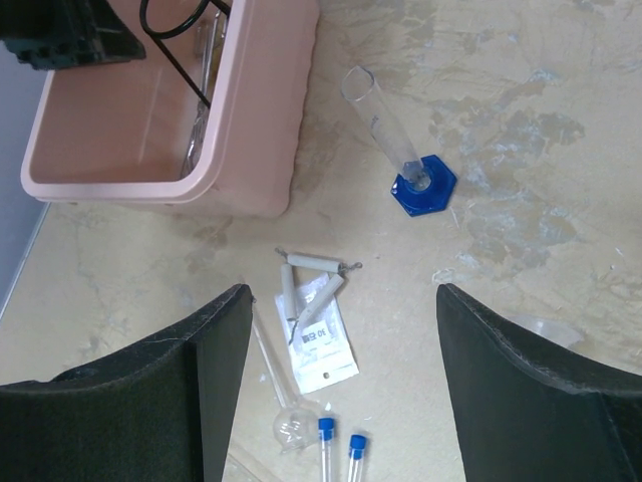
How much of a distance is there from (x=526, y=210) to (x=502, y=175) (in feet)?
0.12

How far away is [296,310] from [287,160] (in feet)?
0.47

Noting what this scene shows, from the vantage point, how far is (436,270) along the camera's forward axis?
0.36 meters

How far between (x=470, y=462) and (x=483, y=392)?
23 mm

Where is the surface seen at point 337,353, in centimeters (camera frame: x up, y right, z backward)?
(-9.9, 1.5, -38.0)

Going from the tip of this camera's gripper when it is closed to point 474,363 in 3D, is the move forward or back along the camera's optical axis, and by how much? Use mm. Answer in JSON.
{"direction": "back", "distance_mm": 47}

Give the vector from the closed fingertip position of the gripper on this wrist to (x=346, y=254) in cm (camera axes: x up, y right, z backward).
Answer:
(0.5, 1.6, -25.2)

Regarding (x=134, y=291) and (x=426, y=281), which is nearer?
(x=426, y=281)

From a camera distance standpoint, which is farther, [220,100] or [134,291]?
[134,291]

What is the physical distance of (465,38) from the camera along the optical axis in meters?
0.40

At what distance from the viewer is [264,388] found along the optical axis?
407 millimetres

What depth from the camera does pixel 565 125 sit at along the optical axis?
1.117 ft

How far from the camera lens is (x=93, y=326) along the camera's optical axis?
20.60 inches

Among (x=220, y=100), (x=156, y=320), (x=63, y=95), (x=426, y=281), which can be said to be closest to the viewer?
(x=220, y=100)

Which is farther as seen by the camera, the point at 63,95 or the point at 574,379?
the point at 63,95

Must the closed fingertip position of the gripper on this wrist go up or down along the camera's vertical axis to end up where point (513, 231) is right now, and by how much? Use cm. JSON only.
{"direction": "up", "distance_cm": 2.5}

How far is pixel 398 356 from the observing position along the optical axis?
1.176 ft

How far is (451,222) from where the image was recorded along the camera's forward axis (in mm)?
364

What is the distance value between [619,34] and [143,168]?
470mm

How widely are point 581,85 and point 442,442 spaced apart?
0.31 m

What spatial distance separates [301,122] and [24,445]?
431 mm

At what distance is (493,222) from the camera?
1.145 feet

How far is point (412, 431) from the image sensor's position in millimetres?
340

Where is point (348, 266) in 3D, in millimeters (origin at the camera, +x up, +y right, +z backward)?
(-23, 26, -397)

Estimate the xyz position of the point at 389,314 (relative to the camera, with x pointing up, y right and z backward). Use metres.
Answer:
(-0.063, 0.059, -0.370)

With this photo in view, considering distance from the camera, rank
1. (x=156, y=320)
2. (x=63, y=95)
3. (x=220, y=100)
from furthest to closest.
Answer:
(x=156, y=320) → (x=63, y=95) → (x=220, y=100)

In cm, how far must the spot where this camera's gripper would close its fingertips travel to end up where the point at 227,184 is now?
20.9
